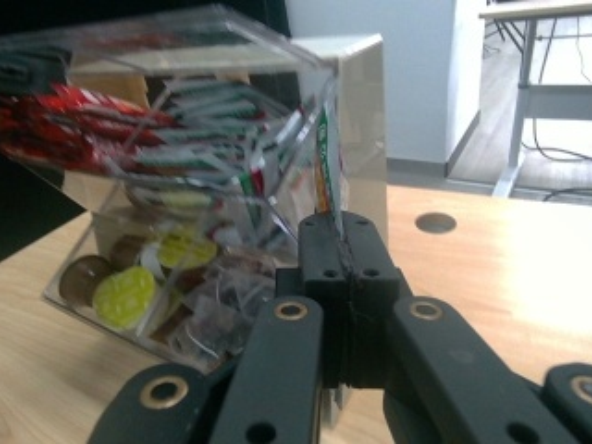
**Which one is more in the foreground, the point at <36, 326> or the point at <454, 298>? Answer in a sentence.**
Looking at the point at <36, 326> and the point at <454, 298>, what sits nearer the lens is the point at <454, 298>.

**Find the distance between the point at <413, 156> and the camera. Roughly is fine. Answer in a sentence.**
As far as I can tell, the point at <413, 156> is 197 cm from the camera.

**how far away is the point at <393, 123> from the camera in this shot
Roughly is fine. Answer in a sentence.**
The camera is separated from the point at <393, 123> by 192 cm.

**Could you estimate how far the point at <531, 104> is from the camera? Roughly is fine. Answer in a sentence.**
The point at <531, 104> appears at a camera distance of 172 cm.

